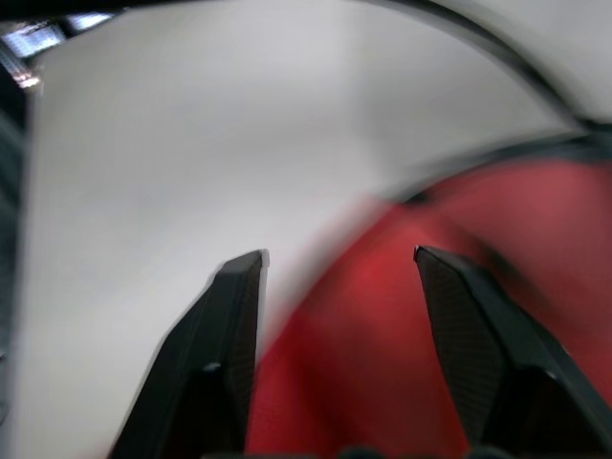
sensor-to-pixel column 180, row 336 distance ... 6.9 cm
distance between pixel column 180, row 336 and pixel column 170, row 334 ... 0.2 cm
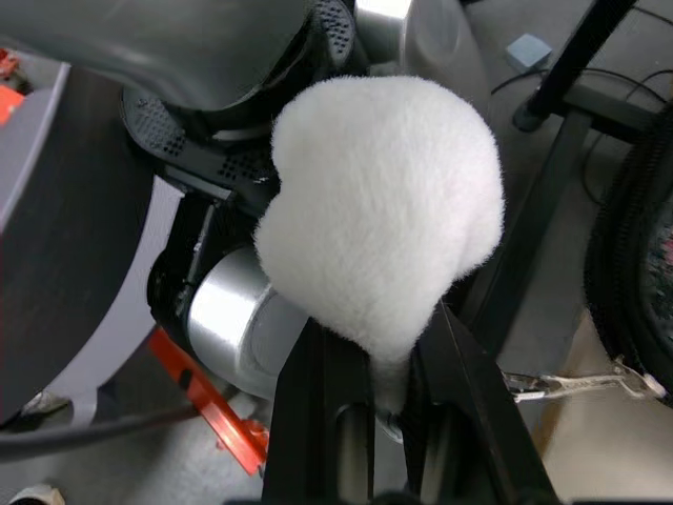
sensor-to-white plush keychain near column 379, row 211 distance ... 5.9 cm
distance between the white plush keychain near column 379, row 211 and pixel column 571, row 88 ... 83.5 cm
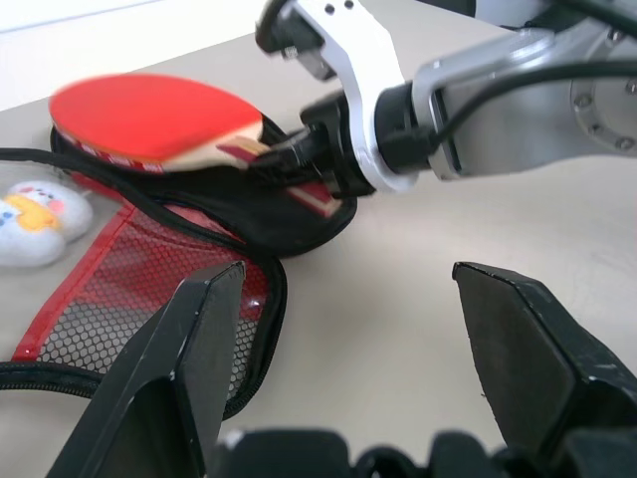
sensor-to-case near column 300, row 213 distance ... 28.3 cm
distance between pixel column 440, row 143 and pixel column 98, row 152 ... 23.8 cm
